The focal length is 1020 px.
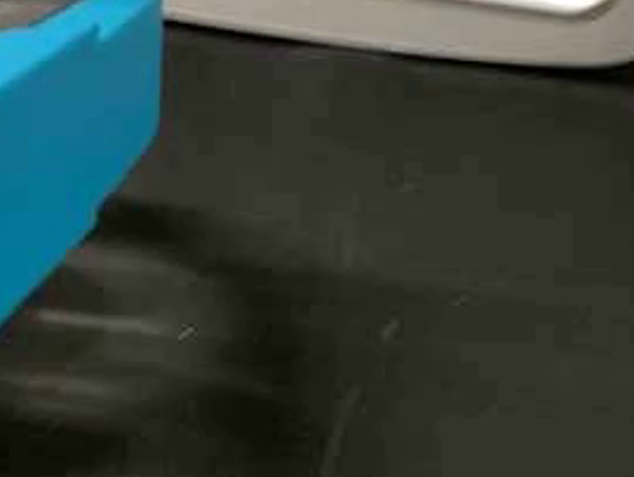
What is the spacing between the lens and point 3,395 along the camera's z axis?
24.6 centimetres

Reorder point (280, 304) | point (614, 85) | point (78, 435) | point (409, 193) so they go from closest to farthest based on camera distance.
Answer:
1. point (78, 435)
2. point (280, 304)
3. point (409, 193)
4. point (614, 85)

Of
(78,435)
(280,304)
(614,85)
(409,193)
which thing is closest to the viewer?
(78,435)

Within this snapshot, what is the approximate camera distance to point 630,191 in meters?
0.309

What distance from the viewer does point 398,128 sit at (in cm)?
31.7

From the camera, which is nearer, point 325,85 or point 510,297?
point 510,297

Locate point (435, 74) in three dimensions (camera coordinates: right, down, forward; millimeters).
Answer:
(39, -54, 335)

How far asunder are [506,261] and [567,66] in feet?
0.295

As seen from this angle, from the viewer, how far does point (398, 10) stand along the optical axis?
0.327 meters

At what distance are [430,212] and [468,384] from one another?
0.056 m

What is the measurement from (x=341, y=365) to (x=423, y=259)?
1.67 inches

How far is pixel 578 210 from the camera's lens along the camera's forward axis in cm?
30.2

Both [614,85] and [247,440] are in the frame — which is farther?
[614,85]

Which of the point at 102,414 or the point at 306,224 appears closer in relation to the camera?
the point at 102,414

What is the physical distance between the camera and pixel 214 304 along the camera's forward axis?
269 mm

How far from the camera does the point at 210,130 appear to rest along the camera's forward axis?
0.309m

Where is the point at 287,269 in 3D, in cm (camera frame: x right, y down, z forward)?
(-0.8, 0.8, 27.9)

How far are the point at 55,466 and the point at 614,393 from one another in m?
0.136

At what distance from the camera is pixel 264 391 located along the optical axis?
253 millimetres

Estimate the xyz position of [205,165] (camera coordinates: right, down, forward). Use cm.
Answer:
(-3.3, -2.1, 30.0)

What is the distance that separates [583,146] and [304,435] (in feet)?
0.441

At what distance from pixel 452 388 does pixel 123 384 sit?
0.265ft

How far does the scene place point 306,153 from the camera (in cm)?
30.7
